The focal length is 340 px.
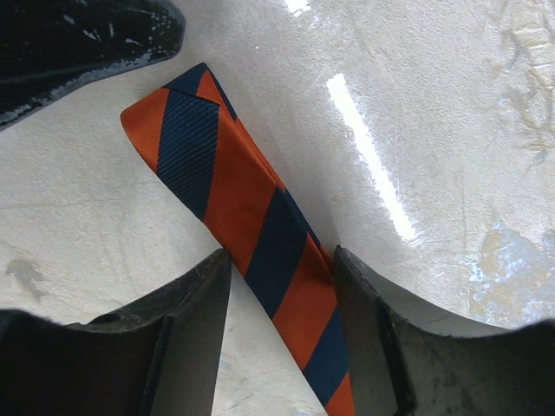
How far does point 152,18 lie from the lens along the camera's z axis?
0.260ft

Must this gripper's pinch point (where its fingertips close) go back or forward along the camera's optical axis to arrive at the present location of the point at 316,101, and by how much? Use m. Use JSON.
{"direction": "back", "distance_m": 0.019}

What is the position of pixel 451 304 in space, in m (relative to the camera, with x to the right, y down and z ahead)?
(0.079, 0.043, 0.160)

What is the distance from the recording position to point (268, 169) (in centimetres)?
12.9

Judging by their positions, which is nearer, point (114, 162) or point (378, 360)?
point (378, 360)

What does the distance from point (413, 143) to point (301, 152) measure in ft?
0.146

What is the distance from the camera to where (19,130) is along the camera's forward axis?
134 mm

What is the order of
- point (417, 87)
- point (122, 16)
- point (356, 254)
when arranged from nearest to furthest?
1. point (122, 16)
2. point (417, 87)
3. point (356, 254)

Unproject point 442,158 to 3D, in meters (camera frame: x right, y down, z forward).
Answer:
(0.064, -0.022, 0.137)

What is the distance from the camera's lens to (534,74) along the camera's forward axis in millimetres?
126

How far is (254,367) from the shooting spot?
0.174 metres

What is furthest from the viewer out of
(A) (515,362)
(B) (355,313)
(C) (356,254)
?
(C) (356,254)

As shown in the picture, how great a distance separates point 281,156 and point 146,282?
0.281ft

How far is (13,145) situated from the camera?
0.136m

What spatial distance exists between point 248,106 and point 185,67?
0.027 m

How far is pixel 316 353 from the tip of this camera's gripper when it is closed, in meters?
0.050

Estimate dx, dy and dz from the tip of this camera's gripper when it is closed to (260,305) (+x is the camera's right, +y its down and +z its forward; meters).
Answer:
(-0.010, 0.026, 0.012)

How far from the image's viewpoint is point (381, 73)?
4.98 inches

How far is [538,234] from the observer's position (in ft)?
0.486

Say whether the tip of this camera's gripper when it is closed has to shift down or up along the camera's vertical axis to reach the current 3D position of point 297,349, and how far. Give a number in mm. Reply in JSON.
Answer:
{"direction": "down", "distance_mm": 45}

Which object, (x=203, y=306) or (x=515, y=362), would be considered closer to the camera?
(x=515, y=362)

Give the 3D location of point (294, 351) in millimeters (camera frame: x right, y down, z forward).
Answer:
(5, 63, 156)

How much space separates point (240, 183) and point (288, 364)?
4.01 inches

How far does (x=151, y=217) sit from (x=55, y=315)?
7.4 cm

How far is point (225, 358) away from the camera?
0.173m

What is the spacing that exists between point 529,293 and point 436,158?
0.083 metres
